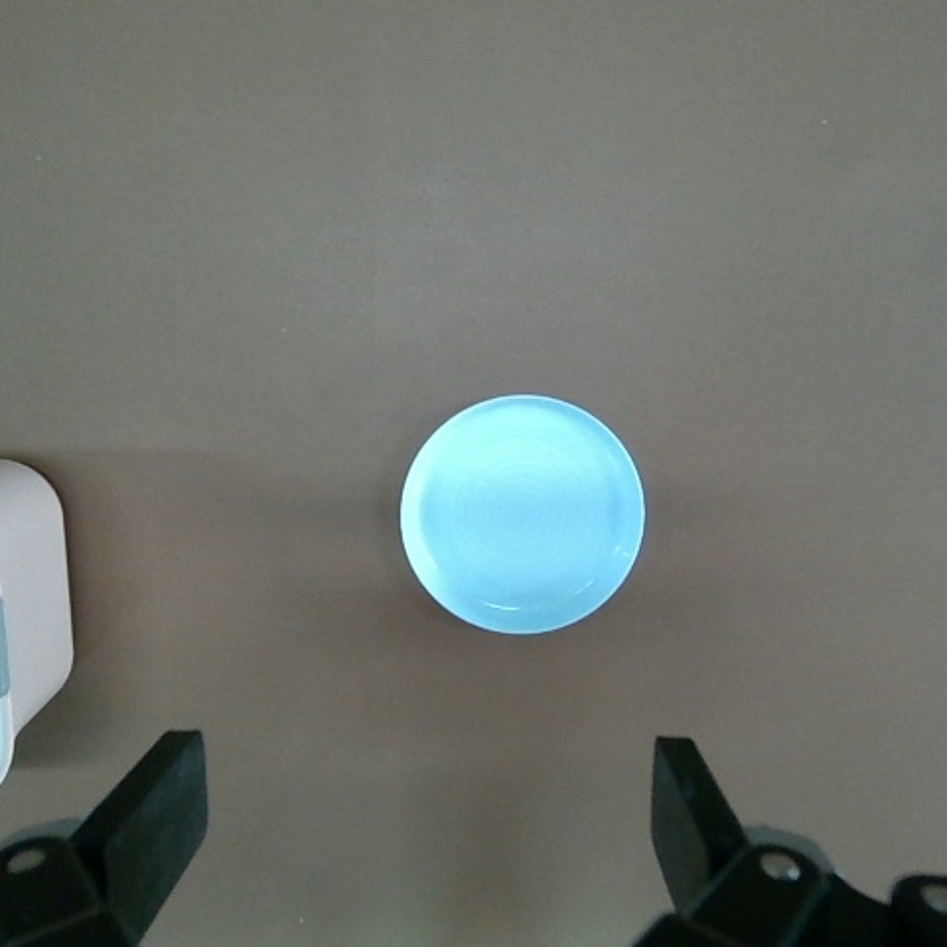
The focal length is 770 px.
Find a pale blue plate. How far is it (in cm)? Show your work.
Location: (523, 494)
Opposite edges: (401, 513), (644, 513)
Apparent size = 644 - 401 = 243 px
Physical size: about 18.2 cm
Distance from the camera = focal length * physical size / apparent size = 770 * 18.2 / 243 = 57.7 cm
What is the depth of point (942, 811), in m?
0.635
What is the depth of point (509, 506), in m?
0.586
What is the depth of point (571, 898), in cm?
64.1
